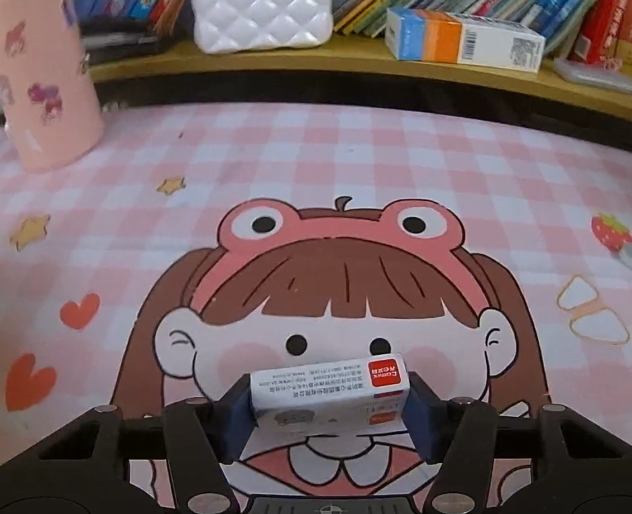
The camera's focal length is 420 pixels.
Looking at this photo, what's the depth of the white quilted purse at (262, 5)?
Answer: 316 mm
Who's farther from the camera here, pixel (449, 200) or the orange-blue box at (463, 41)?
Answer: The orange-blue box at (463, 41)
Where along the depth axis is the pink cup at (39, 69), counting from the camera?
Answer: 243 mm
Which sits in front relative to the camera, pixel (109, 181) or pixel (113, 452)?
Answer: Pixel (113, 452)
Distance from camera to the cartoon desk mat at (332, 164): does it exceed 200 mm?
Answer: Yes
